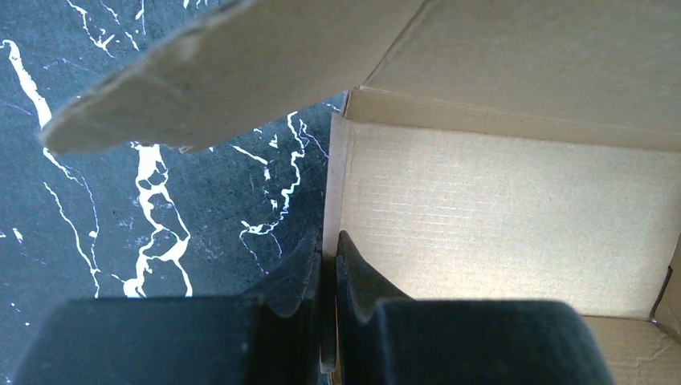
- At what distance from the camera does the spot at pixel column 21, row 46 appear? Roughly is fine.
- 6 inches
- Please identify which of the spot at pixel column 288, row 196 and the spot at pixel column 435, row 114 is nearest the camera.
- the spot at pixel column 435, row 114
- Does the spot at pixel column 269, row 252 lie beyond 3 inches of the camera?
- yes
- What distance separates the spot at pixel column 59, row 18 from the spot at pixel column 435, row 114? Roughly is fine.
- 7 inches
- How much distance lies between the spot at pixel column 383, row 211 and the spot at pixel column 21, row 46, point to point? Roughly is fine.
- 7 inches
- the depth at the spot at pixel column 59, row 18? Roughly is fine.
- 6 inches
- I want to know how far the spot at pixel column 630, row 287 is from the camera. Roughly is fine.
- 7 inches
